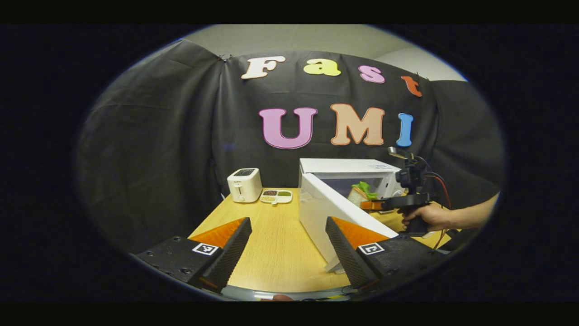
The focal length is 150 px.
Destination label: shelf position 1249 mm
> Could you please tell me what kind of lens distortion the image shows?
Wide, fisheye-style distortion
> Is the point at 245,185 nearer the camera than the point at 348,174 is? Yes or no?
No.
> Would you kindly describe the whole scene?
A wooden table stands in front of a black cloth backdrop decorated with colourful letters. On it are a large white box-like appliance, a smaller white appliance and a small divided dish. A hand on the right holds a black device with orange tips, and two more orange-and-black gripper fingers reach in from the bottom.
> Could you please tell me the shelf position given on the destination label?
1249 mm
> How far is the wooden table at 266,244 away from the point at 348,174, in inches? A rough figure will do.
15
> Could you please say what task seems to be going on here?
Someone seems to be using a hand-held gripper to move a green item into or out of a white box-like appliance.
